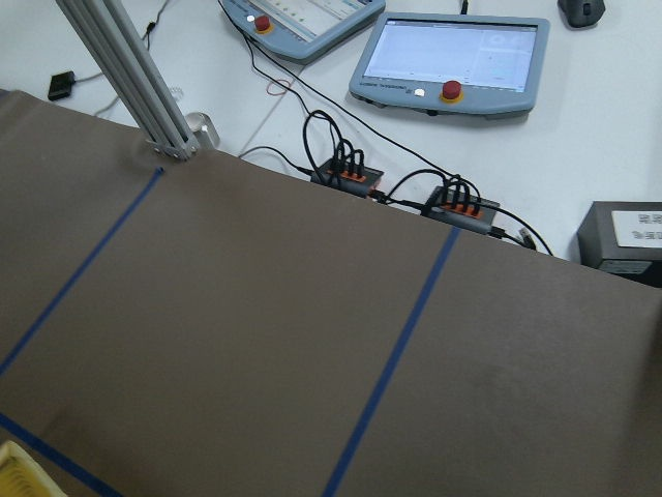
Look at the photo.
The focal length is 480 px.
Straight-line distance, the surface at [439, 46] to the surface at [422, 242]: 357 millimeters.
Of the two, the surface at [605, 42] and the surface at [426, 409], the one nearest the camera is the surface at [426, 409].
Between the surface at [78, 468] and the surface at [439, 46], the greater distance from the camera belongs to the surface at [439, 46].
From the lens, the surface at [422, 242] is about 535 millimeters away.
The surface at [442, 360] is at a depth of 467 millimeters.
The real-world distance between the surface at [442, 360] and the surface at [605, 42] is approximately 568 millimeters.
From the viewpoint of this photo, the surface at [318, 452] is 441 millimeters away.
